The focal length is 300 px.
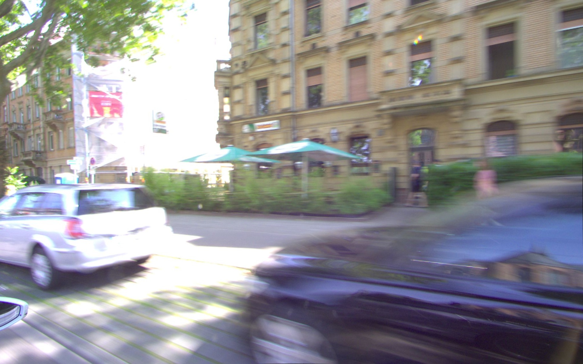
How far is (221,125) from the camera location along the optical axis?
63.3 ft

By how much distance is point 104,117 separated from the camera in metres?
25.3

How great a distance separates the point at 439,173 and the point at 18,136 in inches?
1872

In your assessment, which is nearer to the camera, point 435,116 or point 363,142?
point 435,116

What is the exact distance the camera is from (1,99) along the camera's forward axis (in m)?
8.91

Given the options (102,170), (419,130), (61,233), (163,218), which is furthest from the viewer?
(102,170)

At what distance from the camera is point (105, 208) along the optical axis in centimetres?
437

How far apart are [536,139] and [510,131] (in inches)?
38.0

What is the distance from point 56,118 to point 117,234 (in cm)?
3445

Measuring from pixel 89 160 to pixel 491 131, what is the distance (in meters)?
28.5

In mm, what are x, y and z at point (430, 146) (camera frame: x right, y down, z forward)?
(6456, -1848, 13877)

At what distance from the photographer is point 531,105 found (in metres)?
11.8

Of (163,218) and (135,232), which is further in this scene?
(163,218)

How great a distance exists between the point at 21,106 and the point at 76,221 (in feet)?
150

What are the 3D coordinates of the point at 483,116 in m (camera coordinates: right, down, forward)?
(8.07, -2.86, 12.55)

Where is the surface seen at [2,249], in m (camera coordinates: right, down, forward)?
(-4.76, 0.99, 4.90)

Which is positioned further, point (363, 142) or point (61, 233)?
point (363, 142)

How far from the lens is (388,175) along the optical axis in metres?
14.3

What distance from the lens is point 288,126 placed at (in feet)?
56.5

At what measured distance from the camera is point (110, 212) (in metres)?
4.38

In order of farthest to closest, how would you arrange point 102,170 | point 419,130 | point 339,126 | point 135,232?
point 102,170, point 339,126, point 419,130, point 135,232

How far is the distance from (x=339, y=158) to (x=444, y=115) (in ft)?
16.2

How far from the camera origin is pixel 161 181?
1456 cm
